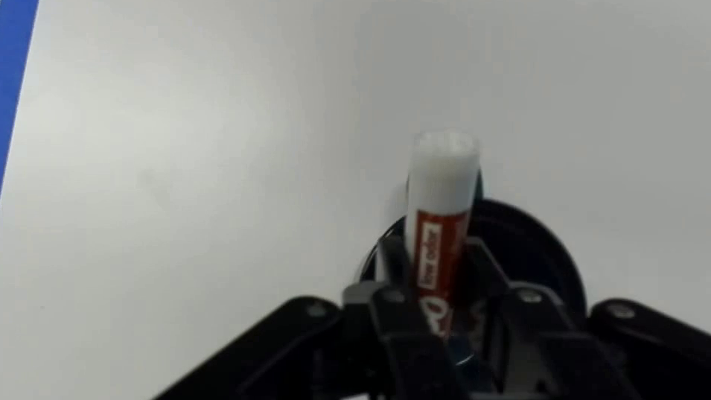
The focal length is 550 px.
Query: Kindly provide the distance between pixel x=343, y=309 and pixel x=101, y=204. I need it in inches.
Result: 9.8 in
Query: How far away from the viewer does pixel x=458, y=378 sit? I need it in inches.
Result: 3.7 in
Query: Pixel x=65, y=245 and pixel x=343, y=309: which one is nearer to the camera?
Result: pixel x=343, y=309
